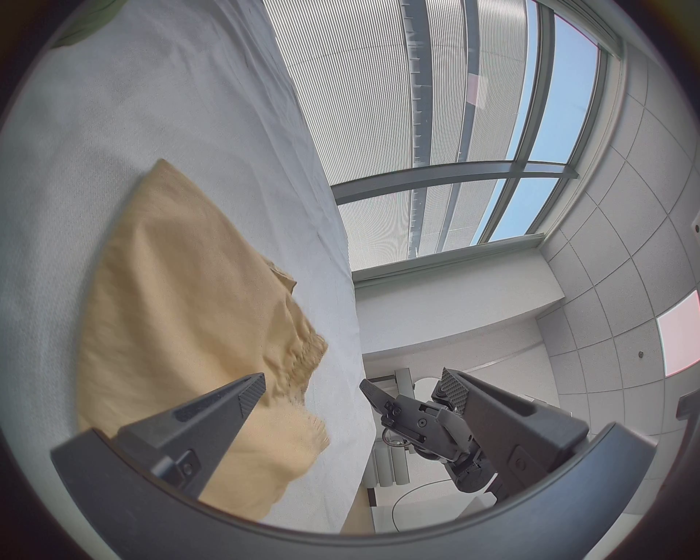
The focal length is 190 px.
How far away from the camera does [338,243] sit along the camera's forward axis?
0.998m

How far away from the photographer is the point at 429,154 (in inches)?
45.03

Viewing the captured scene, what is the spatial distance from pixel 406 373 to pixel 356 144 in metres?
2.364

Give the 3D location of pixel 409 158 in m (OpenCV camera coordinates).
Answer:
(0.429, -0.868, 1.170)

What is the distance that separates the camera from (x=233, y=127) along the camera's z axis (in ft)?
0.627

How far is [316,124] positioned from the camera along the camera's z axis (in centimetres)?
88.8

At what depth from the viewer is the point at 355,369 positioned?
68.4cm

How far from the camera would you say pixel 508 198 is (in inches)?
56.90

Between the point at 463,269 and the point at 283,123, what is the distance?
217.7 centimetres

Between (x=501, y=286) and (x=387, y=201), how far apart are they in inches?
65.57

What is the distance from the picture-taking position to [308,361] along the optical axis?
211 millimetres

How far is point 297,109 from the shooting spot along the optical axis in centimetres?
60.7

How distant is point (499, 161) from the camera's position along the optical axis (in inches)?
45.77

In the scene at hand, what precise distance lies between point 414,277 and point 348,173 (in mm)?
1311

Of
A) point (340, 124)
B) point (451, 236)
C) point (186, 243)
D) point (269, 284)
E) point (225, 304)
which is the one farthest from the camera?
point (451, 236)

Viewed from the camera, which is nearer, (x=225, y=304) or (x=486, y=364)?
(x=225, y=304)

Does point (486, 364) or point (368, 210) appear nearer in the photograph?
point (368, 210)

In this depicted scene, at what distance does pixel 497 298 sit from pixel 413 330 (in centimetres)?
104.8

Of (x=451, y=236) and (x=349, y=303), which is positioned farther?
(x=451, y=236)

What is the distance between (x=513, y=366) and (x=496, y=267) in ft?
4.888

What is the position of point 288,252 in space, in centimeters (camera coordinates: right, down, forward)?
(-11.2, -5.2, 33.7)

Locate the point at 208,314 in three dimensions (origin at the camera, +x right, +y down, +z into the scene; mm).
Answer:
(-94, 23, 107)

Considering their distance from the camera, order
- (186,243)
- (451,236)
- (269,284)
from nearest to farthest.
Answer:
(186,243) → (269,284) → (451,236)
